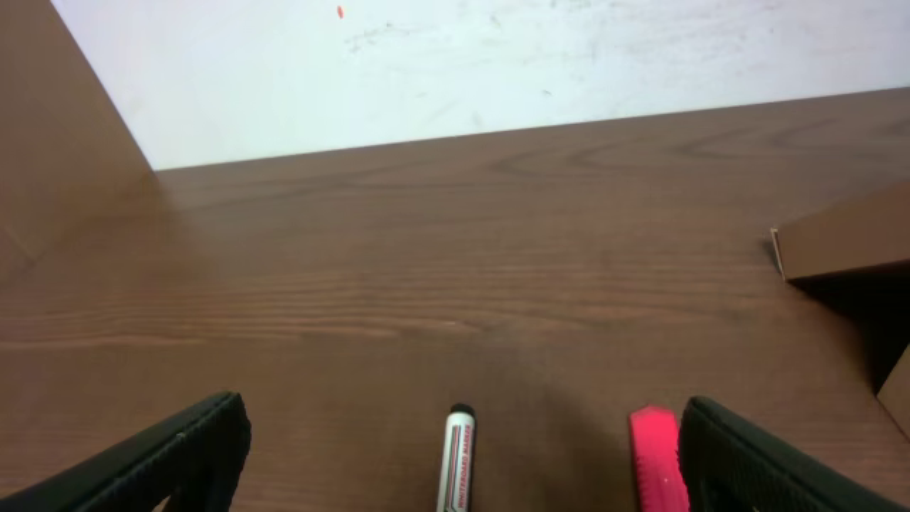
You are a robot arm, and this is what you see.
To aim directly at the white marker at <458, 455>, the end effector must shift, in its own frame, down.
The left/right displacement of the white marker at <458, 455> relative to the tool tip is 0.1cm to the right.
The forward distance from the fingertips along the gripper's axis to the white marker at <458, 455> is 10.0cm.
